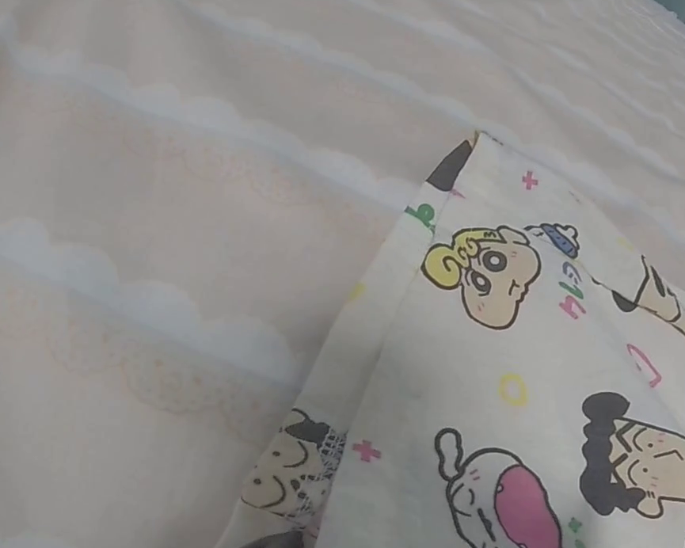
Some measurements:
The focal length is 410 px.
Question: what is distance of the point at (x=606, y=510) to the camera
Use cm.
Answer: 9.9

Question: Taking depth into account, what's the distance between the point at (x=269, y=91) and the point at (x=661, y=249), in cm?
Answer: 21.2

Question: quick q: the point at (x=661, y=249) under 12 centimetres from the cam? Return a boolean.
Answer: False

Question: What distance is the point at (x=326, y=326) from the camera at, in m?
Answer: 0.126

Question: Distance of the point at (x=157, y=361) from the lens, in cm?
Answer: 11.4

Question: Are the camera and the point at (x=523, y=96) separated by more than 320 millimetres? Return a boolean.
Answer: False

